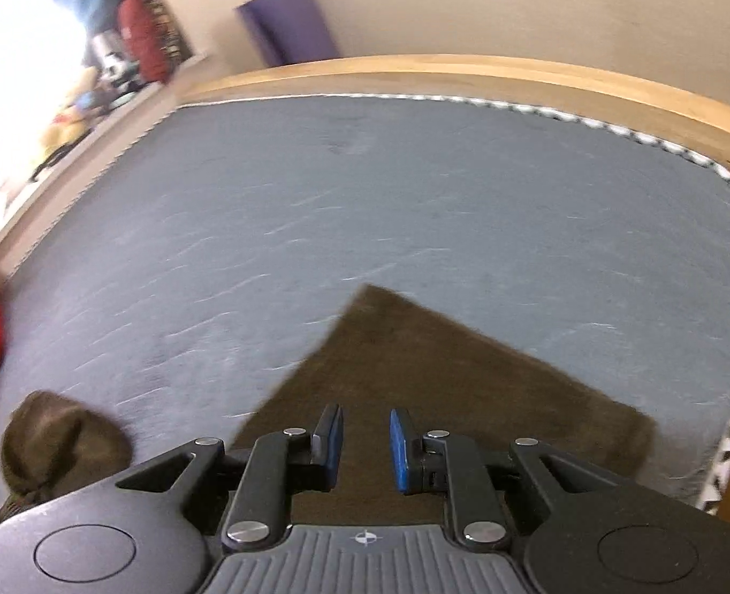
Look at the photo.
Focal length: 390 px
[request] Guess how far the grey mattress @ <425, 188> is from the lens. (Unit: cm) No need to be exact.
[reply] 41 centimeters
[request] So how far away from us is point <524, 172> in this picture? (Unit: cm) No need to be exact.
[reply] 37 centimeters
[request] Distance of point <639, 491> from the lens? (Unit: cm) No need to be exact.
[reply] 6 centimeters
[request] Which lies at the greater depth: point <643, 516> or point <80, 398>?
[reply] point <80, 398>
[request] At what distance from the camera does point <91, 194> appear? (Unit: cm) No need to be exact.
[reply] 99 centimeters
